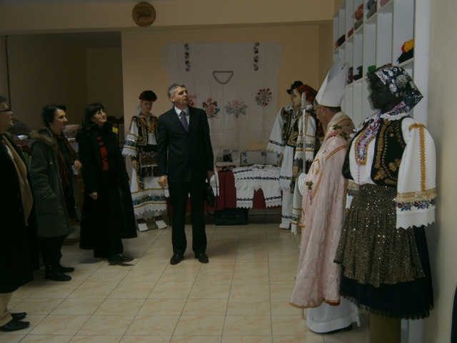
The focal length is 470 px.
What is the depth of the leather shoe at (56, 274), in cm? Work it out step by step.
Opposite edges: (44, 273), (71, 276)
Actual span across the line of sight ≈ 24.6 cm
Span in the image = √((71 − 44)² + (276 − 273)²) = 27 px
Depth = focal length × actual span ÷ span in the image = 470 × 24.6 ÷ 27 = 428.2 cm
